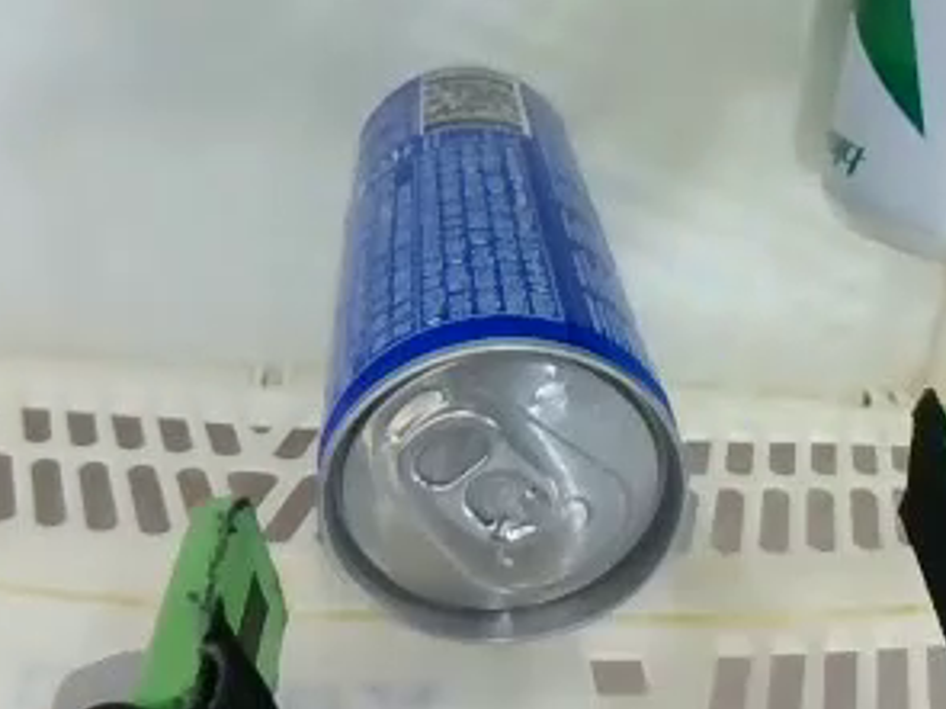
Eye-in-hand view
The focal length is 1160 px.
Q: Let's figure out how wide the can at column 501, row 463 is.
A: 4.6 centimeters
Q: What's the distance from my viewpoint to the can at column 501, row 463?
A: 15.7 centimeters
